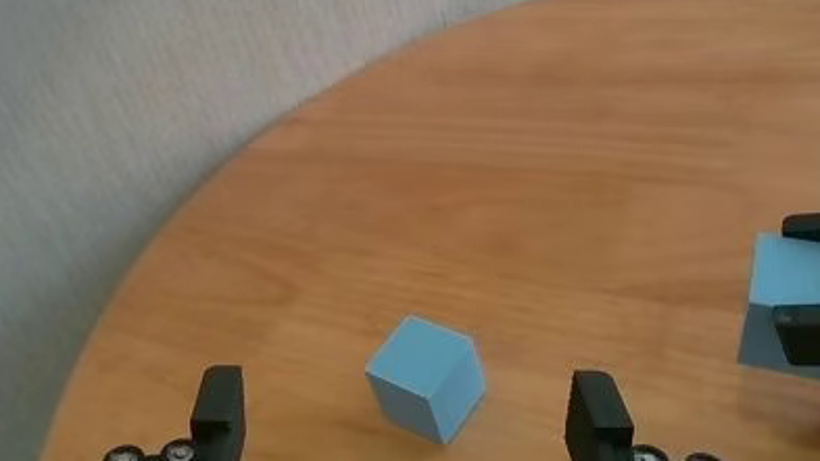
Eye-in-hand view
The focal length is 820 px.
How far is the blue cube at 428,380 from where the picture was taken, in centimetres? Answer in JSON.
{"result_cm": 29.4}
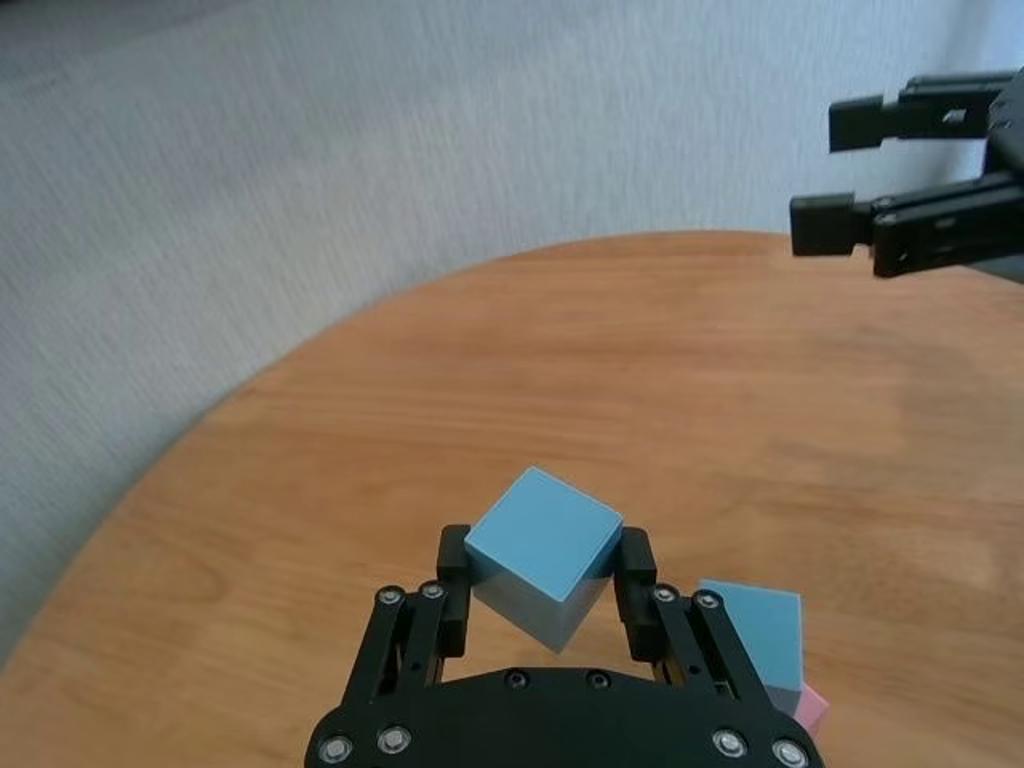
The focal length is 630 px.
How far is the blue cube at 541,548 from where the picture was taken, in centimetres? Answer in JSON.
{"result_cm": 15.8}
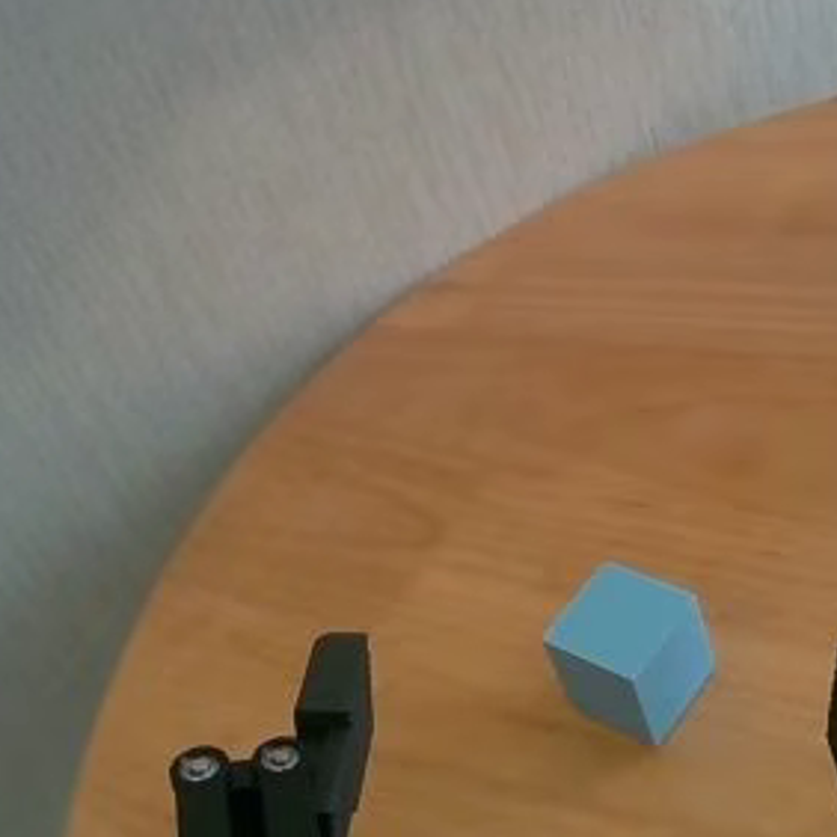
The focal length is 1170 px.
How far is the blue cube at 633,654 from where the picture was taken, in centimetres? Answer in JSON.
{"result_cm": 29.5}
